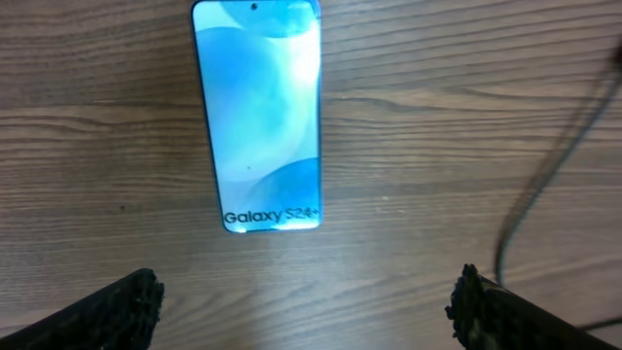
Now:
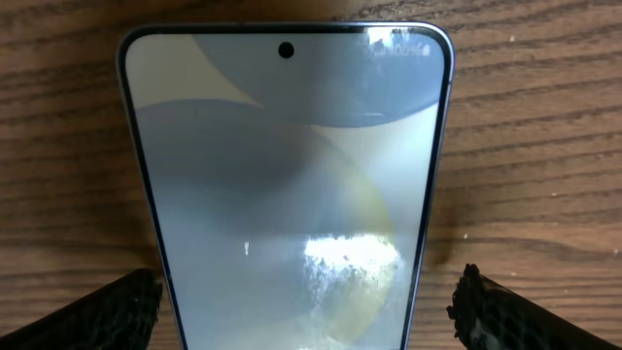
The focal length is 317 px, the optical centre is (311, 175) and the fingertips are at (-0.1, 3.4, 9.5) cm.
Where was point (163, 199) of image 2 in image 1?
[208, 88]
